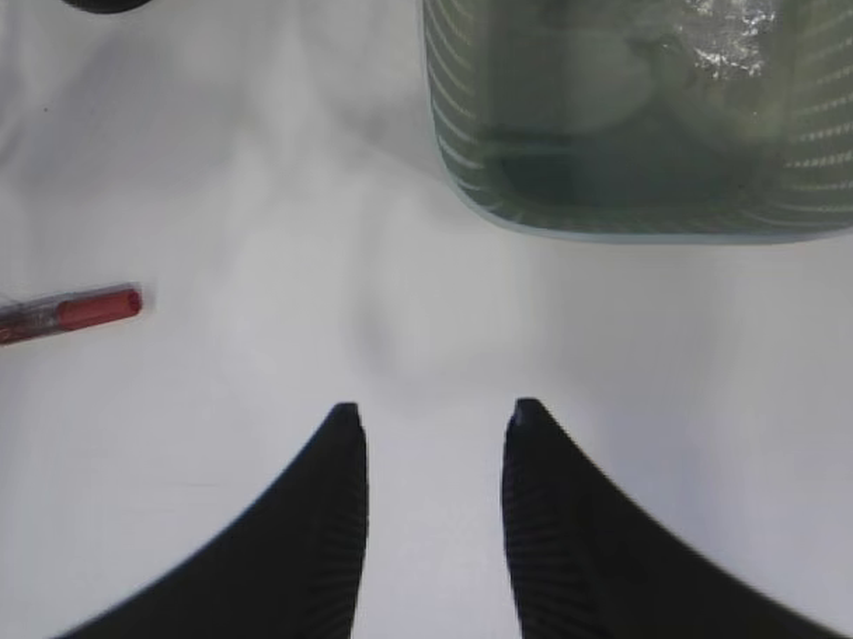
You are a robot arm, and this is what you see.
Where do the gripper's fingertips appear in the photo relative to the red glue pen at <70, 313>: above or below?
below

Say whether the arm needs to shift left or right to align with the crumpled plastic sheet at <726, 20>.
right

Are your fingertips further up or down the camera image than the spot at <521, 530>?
up

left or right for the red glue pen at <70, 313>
left

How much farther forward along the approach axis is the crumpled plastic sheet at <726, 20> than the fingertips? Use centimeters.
19.4

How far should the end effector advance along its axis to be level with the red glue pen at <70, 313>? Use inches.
6.9

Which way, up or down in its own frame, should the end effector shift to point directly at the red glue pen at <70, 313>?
down

